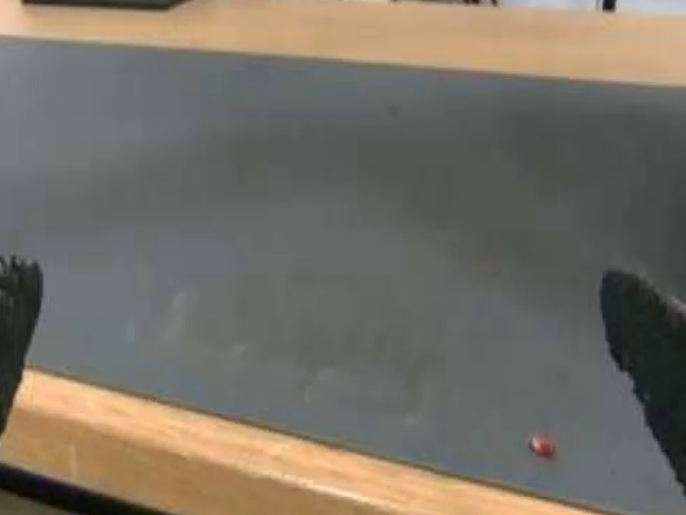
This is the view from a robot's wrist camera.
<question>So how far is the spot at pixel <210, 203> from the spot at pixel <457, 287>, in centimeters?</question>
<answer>They're about 14.3cm apart.</answer>
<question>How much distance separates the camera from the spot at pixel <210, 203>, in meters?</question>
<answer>The depth is 0.379m.</answer>
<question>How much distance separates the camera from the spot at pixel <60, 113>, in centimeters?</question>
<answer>49.1cm, roughly.</answer>
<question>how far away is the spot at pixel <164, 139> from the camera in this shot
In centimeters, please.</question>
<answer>Depth: 45.3cm.</answer>
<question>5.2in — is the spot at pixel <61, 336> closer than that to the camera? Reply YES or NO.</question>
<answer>NO</answer>
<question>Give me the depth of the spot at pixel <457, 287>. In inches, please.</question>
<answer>12.7in, roughly.</answer>
